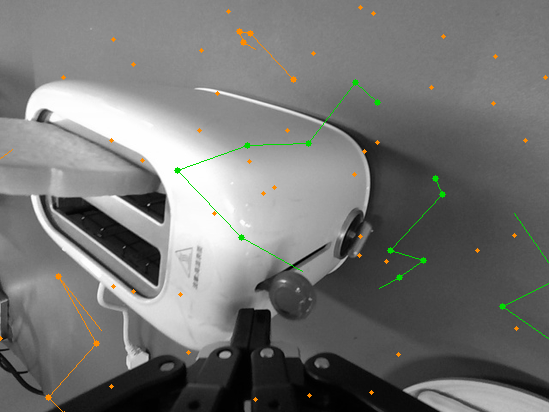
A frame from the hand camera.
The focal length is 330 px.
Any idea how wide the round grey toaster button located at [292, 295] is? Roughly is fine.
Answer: 1 inch
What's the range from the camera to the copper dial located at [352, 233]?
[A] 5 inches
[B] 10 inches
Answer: B
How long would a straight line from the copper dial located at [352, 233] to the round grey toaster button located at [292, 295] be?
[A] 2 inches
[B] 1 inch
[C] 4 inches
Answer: C
